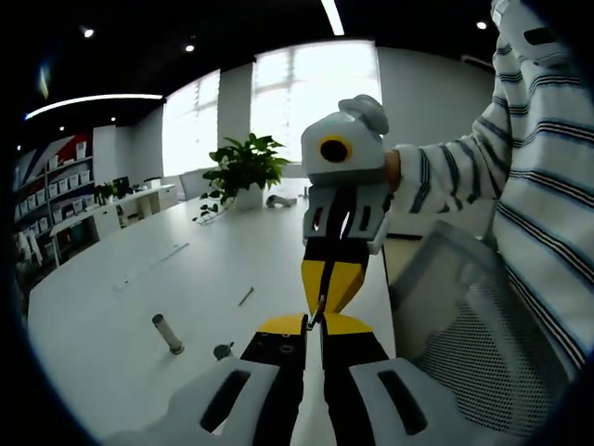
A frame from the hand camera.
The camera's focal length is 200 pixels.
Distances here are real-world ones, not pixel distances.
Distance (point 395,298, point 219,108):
3.292m
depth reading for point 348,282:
0.135m
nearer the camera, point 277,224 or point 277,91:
Point 277,224
